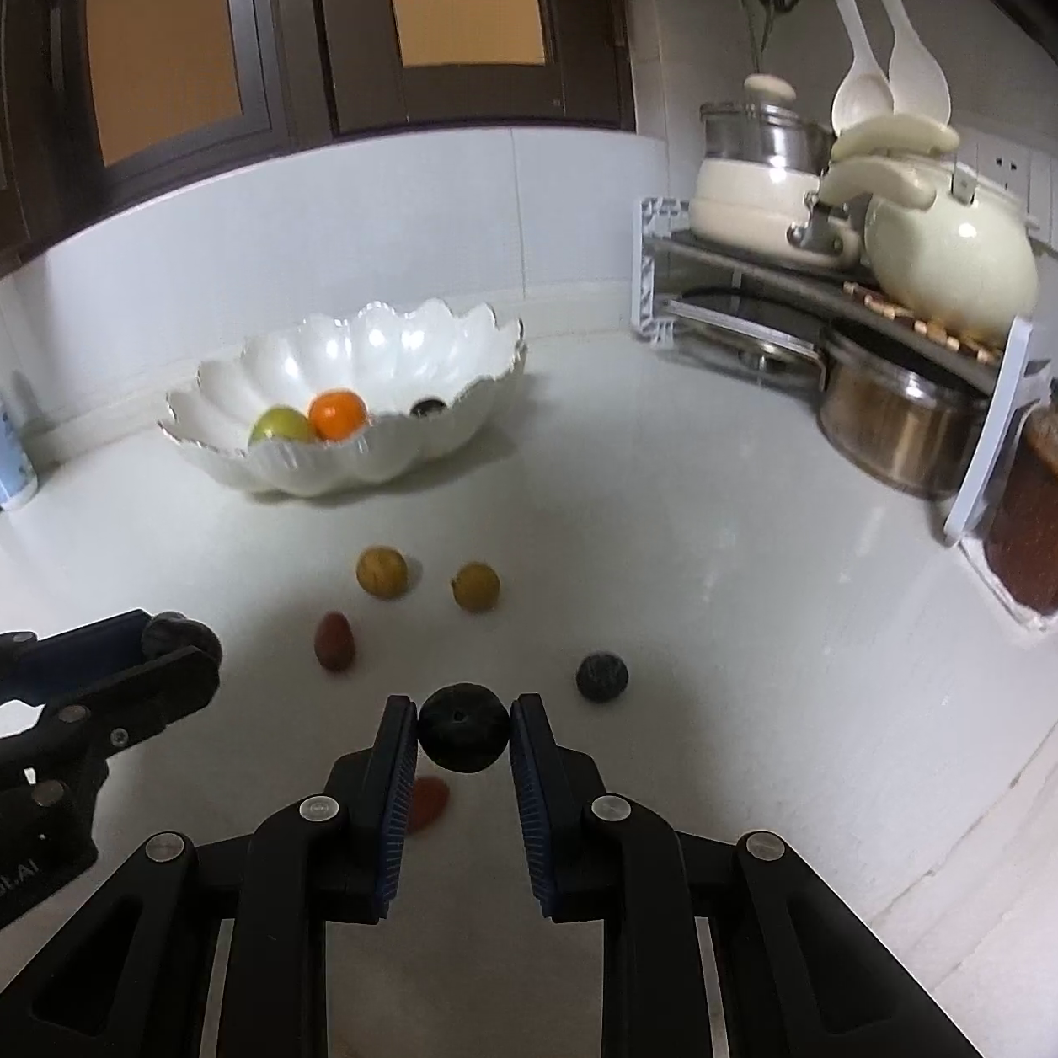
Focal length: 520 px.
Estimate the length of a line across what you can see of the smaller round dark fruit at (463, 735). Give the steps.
Real span ~ 2.2 cm
Edge pixels: (463, 683), (463, 772)
Span in pixels = 772 - 683 = 89 px
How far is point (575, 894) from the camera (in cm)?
6.5
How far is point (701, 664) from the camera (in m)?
0.213
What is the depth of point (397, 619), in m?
0.252
